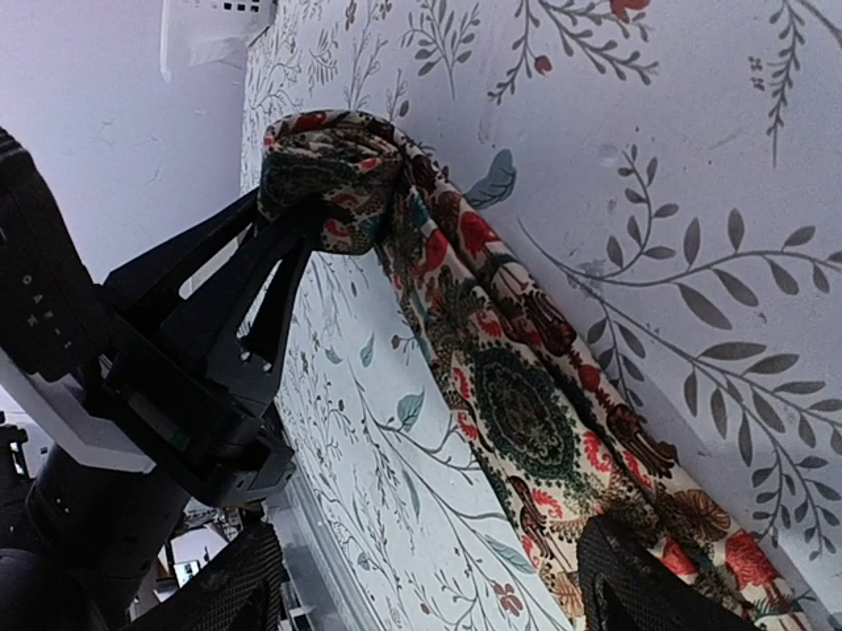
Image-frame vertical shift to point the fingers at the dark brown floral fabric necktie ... up
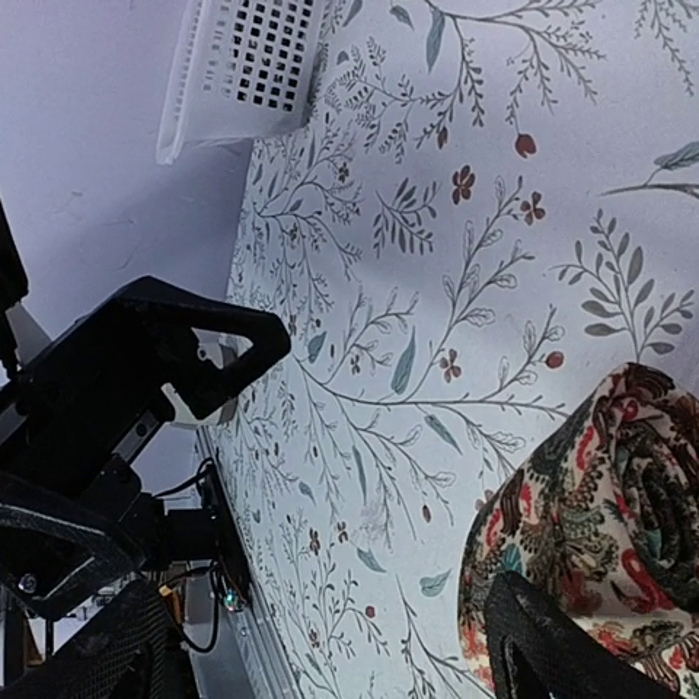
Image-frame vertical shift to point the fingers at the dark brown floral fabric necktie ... up
